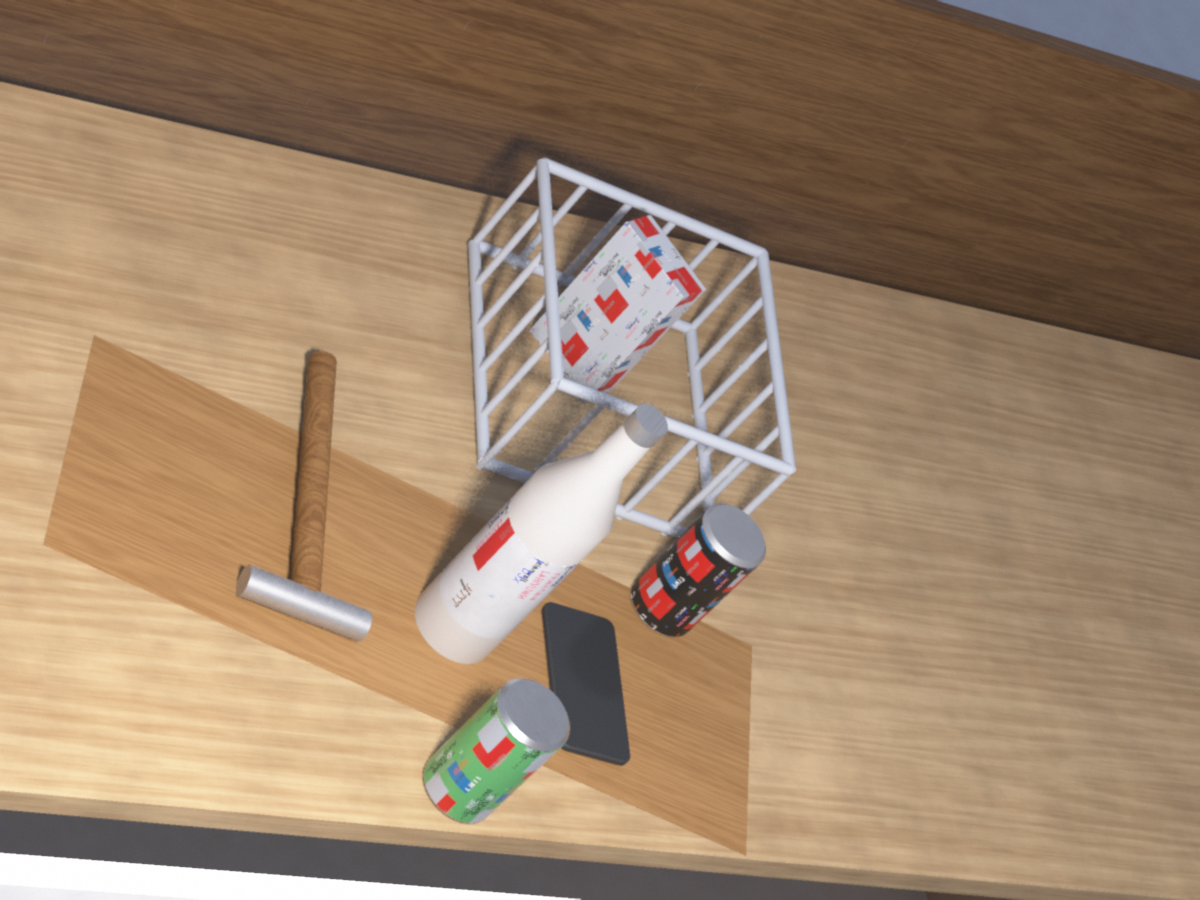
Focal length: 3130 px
depth reading for the can @ 496,750 (m) ... 2.4
Euclidean the phone @ 587,682–pixel 573,340 (m) ... 0.4
the hammer @ 310,523 z-depth (m) ... 2.6
the box @ 621,305 z-depth (m) ... 2.8
